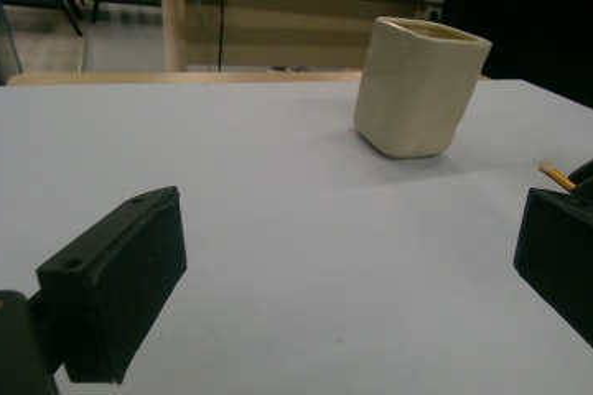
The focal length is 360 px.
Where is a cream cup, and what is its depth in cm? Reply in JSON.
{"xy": [420, 86], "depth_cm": 28.7}
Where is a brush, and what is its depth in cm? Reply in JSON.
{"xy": [554, 173], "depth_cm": 35.6}
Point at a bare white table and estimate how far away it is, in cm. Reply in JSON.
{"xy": [236, 165], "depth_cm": 28.8}
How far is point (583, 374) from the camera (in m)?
0.182
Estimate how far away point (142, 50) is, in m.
2.619
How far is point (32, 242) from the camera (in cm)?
19.4
